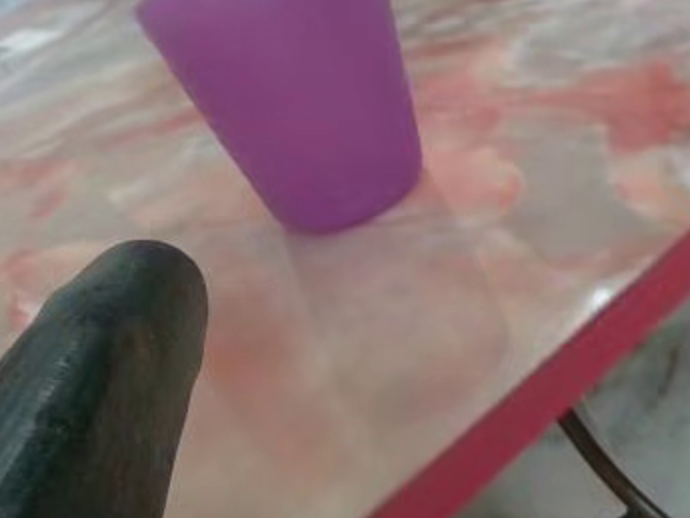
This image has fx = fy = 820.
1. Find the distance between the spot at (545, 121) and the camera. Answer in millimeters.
268 millimeters.
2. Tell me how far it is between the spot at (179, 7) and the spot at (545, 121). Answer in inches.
4.8 inches.
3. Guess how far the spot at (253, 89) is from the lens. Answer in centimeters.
22.5 centimeters.
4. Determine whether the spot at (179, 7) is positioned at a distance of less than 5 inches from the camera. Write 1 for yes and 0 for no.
0
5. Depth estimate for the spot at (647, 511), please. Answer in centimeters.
76.2 centimeters.
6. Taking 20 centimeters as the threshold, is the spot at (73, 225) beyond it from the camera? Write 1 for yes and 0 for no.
1
